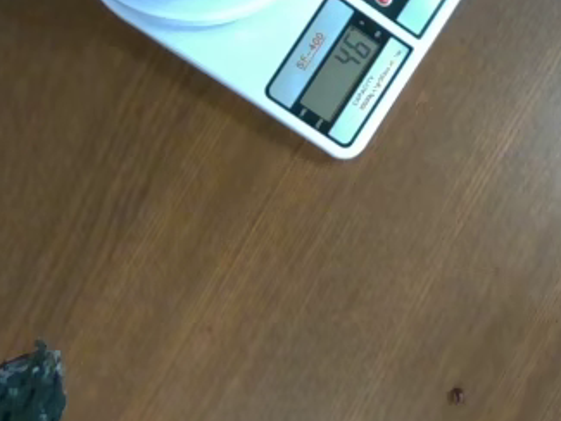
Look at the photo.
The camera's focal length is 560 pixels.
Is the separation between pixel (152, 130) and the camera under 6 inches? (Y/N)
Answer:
N
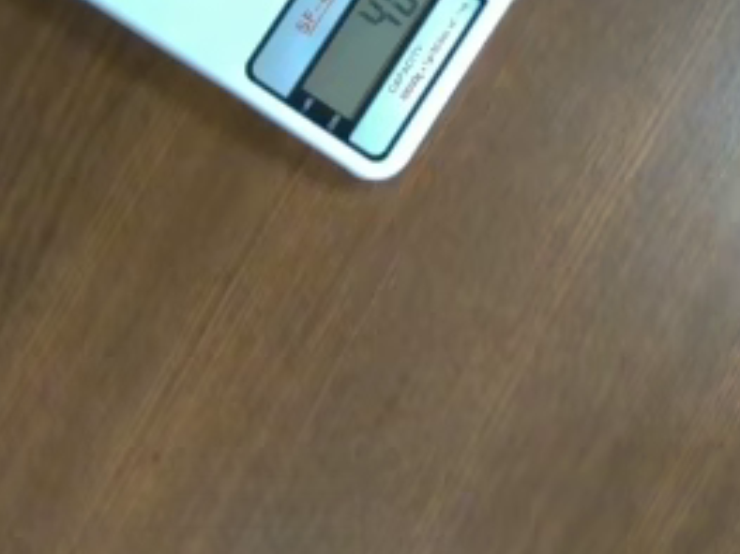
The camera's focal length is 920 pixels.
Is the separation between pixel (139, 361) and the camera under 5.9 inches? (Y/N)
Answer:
N
